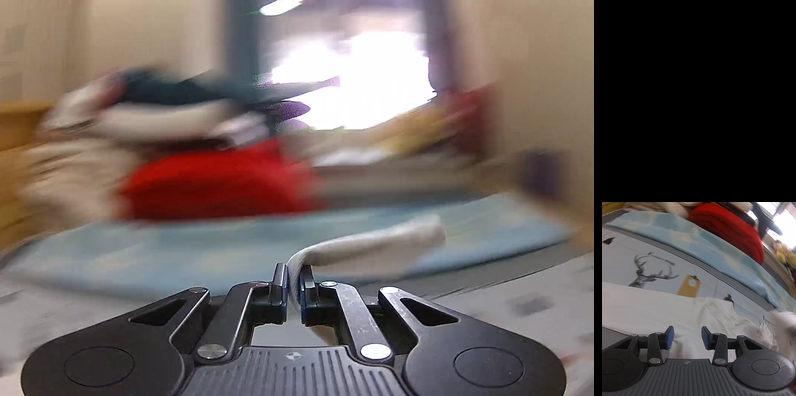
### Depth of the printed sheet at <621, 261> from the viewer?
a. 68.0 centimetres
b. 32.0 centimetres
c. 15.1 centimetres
b. 32.0 centimetres

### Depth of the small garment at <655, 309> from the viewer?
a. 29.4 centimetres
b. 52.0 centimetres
a. 29.4 centimetres

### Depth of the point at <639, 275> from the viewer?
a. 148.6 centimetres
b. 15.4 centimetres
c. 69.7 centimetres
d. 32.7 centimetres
d. 32.7 centimetres

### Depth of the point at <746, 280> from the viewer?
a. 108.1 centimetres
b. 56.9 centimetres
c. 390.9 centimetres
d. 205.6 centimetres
b. 56.9 centimetres

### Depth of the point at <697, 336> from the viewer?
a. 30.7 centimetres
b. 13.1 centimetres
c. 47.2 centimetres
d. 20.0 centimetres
a. 30.7 centimetres

